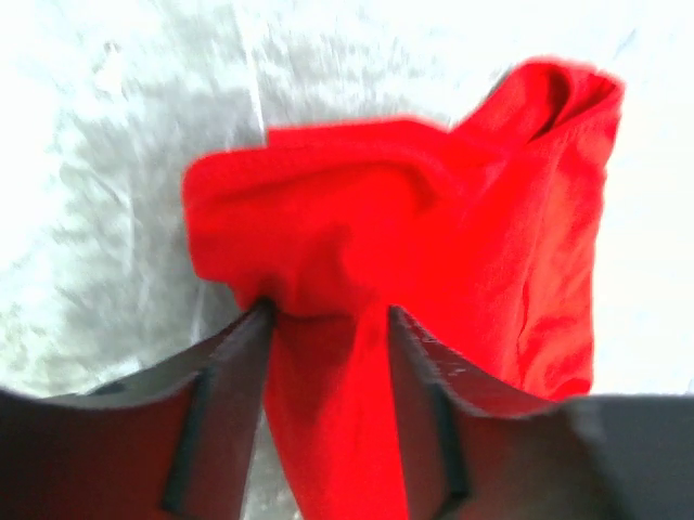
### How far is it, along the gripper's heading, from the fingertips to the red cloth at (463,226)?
45 millimetres

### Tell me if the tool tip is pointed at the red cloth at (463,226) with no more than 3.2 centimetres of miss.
no

